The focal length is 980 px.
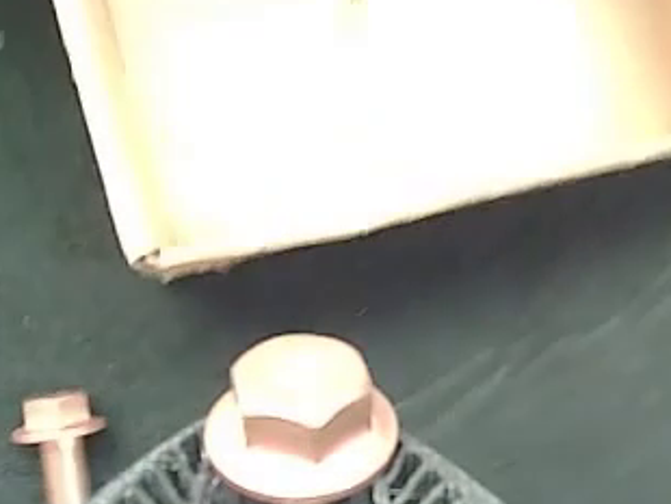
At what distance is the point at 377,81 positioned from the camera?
0.251 meters

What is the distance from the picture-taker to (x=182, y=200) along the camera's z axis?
24.2 cm

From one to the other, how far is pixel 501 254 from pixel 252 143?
69 mm

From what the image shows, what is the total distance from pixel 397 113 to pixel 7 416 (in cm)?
12.1

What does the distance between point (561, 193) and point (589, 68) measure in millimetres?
33

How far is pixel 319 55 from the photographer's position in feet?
0.822

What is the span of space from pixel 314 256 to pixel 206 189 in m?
0.031

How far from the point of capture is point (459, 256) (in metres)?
0.251

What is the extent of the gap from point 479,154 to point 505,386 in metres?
0.060

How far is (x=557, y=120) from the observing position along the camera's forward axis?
253 millimetres

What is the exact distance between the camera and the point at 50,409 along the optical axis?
0.231 meters

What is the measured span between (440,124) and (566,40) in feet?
0.132

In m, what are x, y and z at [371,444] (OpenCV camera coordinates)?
(0.004, 0.021, 0.107)

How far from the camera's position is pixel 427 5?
0.836 ft

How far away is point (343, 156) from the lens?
0.248 meters

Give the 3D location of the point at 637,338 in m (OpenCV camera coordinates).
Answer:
(0.079, 0.023, 0.252)

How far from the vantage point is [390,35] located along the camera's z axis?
0.253 m

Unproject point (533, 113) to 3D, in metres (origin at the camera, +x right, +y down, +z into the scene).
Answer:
(0.051, -0.036, 0.253)
